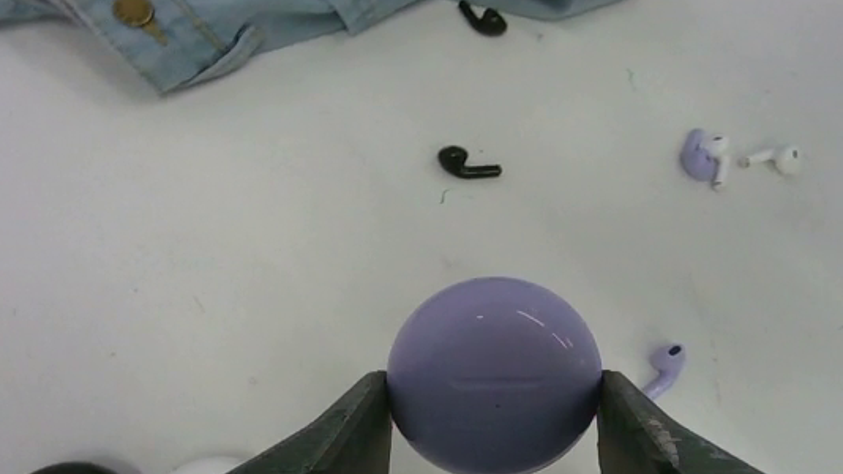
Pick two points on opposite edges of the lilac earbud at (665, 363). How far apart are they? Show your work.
Actual size ≈ 2.3 cm
Edge pixels: (659, 395), (670, 345)
Apparent size = sqrt((670 - 659)^2 + (395 - 345)^2) = 51 px
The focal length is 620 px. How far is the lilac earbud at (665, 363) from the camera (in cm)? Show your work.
Depth = focal length * actual size / apparent size = 620 * 2.3 / 51 = 28.0 cm
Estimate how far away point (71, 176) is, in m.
0.282
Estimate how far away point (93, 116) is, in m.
0.296
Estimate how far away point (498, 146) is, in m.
0.320
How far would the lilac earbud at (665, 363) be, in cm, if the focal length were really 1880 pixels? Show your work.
Depth = focal length * actual size / apparent size = 1880 * 2.3 / 51 = 84.8 cm
